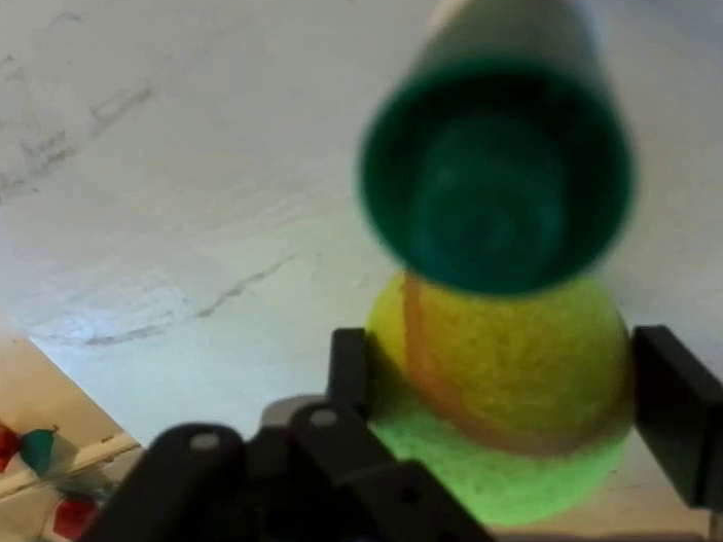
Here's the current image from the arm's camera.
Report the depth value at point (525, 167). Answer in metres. 0.044
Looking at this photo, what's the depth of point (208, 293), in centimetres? 21.2
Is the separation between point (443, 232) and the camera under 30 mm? no
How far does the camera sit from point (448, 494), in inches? 3.8
